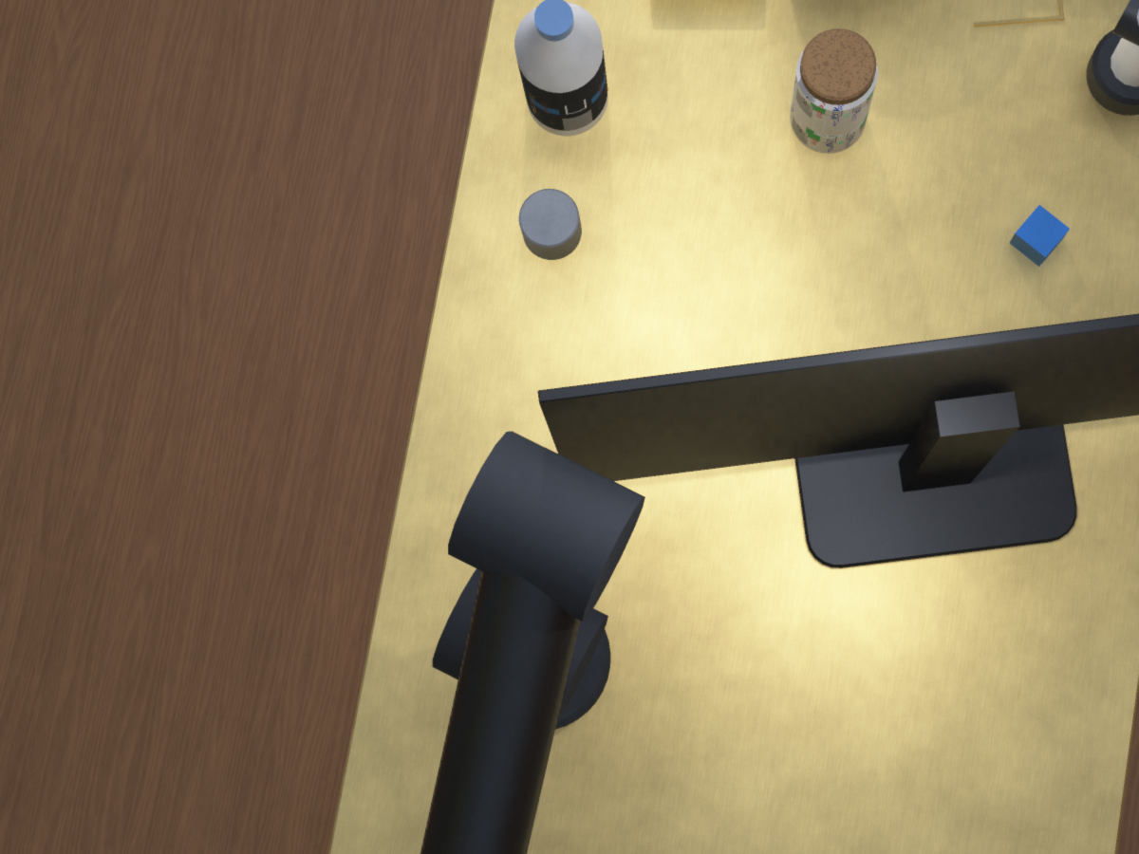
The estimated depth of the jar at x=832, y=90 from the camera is 1.69 metres.
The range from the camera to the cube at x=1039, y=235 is 1.77 metres.
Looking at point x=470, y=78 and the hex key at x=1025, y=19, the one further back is point x=470, y=78.
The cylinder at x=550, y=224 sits 1.78 metres from the camera.
